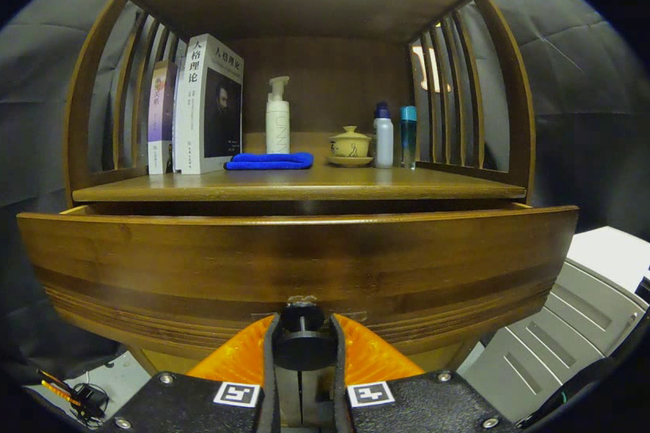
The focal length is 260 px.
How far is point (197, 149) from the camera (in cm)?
34.3
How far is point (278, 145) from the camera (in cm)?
44.5
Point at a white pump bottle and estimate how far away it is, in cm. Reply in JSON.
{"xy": [278, 107], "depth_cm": 42.3}
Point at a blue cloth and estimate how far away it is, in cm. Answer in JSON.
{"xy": [246, 162], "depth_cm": 40.7}
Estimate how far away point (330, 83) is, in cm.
51.2
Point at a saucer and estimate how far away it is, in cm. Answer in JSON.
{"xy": [351, 162], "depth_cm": 43.7}
